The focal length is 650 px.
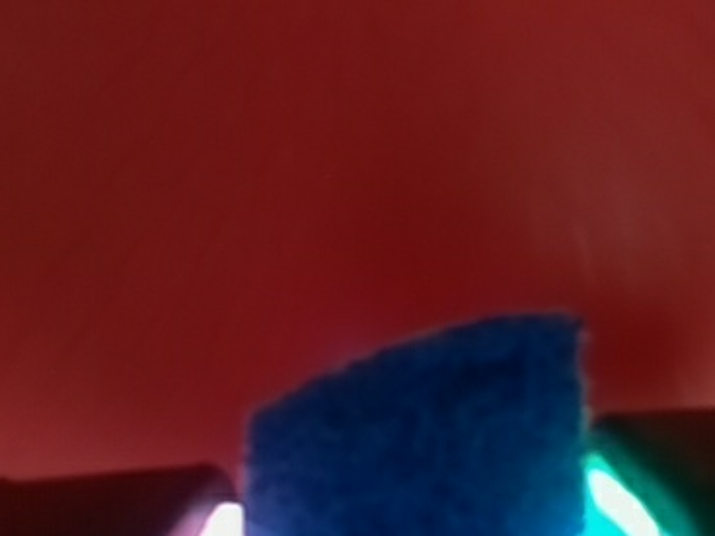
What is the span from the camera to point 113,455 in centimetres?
9.8

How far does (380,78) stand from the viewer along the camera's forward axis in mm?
90

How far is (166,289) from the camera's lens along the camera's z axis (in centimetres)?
9.6

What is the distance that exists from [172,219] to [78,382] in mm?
29

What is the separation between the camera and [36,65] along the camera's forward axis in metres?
0.096

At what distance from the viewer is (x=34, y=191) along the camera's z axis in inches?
3.83

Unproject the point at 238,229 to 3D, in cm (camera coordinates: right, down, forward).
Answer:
(-1.7, -0.6, 9.4)

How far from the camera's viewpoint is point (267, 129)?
9.3cm

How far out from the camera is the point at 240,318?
9.5 cm

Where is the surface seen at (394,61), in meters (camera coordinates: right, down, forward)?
(0.005, -0.029, 0.090)

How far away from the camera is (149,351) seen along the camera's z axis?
9.6cm

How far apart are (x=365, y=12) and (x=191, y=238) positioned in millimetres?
40

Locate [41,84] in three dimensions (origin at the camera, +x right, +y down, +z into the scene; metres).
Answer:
(-0.046, -0.027, 0.096)

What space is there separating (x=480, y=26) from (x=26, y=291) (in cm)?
7.6

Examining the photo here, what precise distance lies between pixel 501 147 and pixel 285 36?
3.4 cm

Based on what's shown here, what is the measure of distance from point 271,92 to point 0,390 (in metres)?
0.061

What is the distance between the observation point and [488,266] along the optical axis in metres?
0.090

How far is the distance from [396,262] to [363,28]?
0.033 meters
